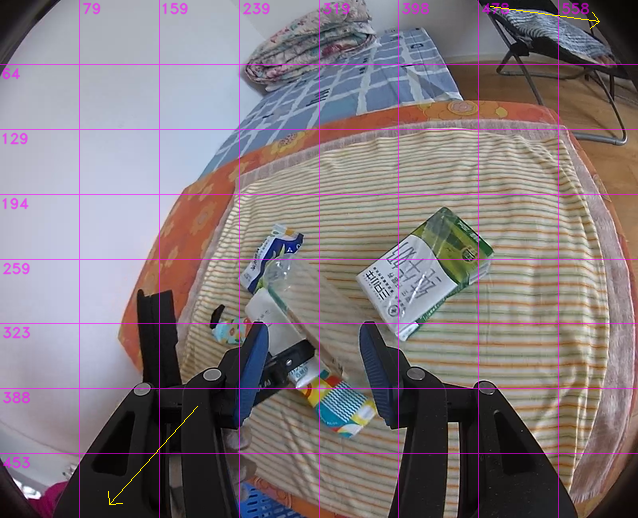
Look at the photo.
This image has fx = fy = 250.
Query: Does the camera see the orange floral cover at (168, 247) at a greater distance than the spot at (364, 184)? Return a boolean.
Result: true
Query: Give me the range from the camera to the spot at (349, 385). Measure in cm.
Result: 19.0 cm or so.
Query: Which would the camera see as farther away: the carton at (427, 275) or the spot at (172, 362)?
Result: I think the carton at (427, 275).
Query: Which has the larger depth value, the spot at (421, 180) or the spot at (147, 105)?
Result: The spot at (147, 105), it's more distant.
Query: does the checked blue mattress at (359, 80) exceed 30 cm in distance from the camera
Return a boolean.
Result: true
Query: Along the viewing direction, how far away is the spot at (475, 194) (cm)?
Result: About 22.4 cm from the camera.
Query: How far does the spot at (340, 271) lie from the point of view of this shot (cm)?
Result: About 27.0 cm from the camera.
